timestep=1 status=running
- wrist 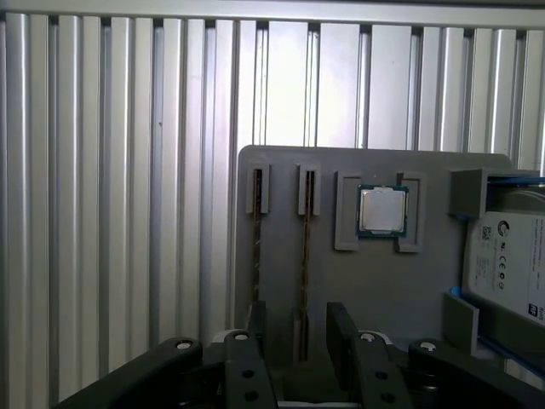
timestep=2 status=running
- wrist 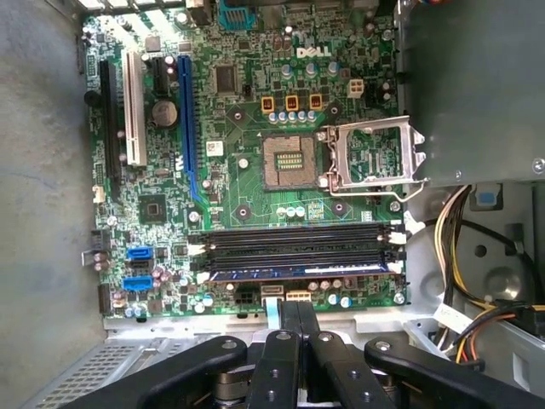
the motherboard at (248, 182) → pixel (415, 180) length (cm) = 12.4
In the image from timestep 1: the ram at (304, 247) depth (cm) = 25.1
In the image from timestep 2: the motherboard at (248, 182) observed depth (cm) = 26.7
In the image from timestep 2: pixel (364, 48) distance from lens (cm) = 26.0
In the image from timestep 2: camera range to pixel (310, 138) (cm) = 26.2
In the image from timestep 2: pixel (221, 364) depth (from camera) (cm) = 10.1
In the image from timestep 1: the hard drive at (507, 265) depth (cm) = 20.5
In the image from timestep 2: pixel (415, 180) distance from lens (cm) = 23.8
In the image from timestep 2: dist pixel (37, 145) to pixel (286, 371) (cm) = 22.1
